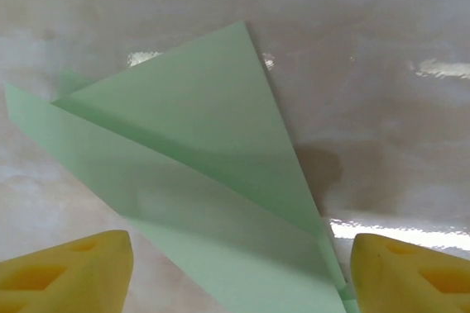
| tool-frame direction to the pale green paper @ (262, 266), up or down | down |
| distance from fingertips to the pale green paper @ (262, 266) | 1.1 in |
